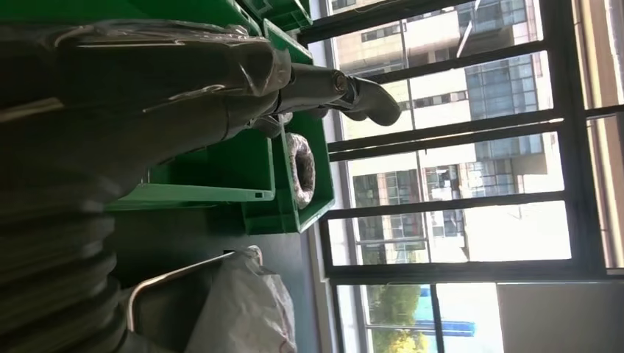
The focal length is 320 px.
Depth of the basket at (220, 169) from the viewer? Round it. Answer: ~0.5 m
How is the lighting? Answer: Bright daylight comes through the windows, leaving the indoor areas fairly dark.
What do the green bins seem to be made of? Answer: Plastic
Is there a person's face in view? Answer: No, there isn't a person's face in view.
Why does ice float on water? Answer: Ice floats because it is less dense than liquid water.
